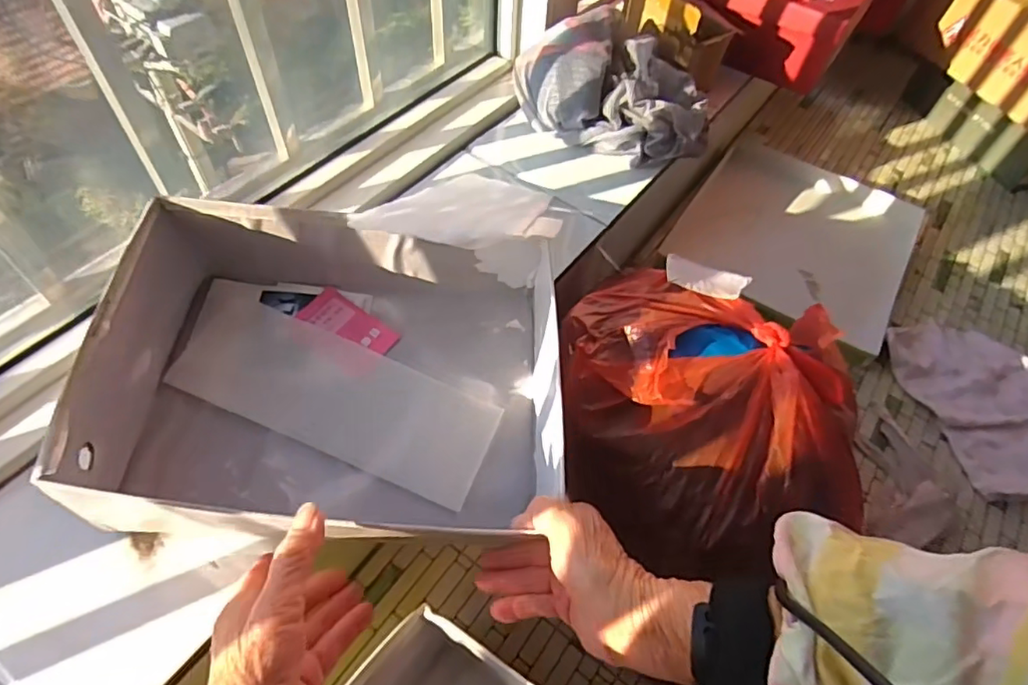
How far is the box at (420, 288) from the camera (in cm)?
44.8
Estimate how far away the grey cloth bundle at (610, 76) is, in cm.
69.1
